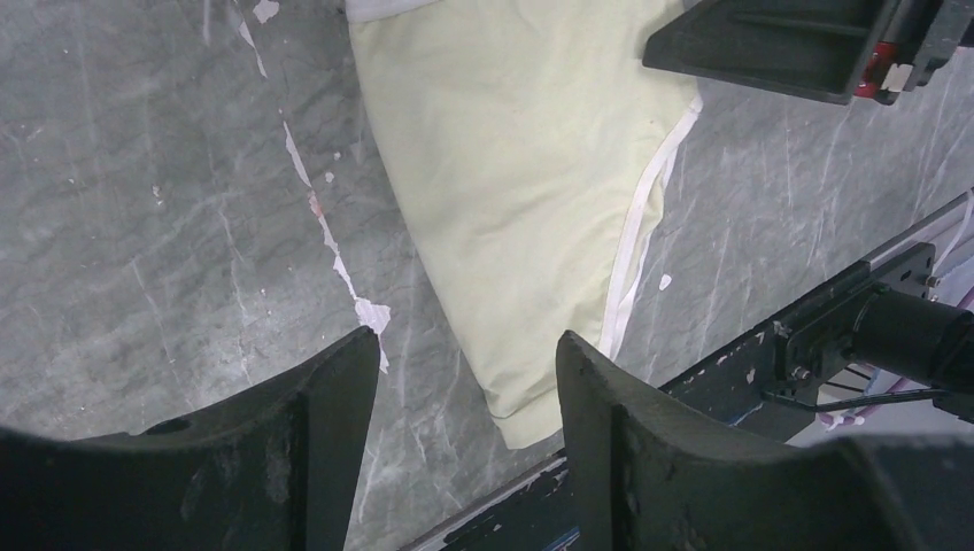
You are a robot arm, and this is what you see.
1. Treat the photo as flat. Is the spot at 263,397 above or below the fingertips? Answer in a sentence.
The spot at 263,397 appears below the fingertips in the photo.
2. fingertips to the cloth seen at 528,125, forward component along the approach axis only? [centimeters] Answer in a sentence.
The forward offset of the cloth seen at 528,125 from the gripper's fingertips along the tool axis is 11.0 centimeters.
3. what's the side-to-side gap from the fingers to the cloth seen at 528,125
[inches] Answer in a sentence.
To be in line with the cloth seen at 528,125, the fingertips should slide 0.9 inches right.
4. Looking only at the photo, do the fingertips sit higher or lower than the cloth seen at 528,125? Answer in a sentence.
In the photo, the fingertips appear lower than the cloth seen at 528,125.
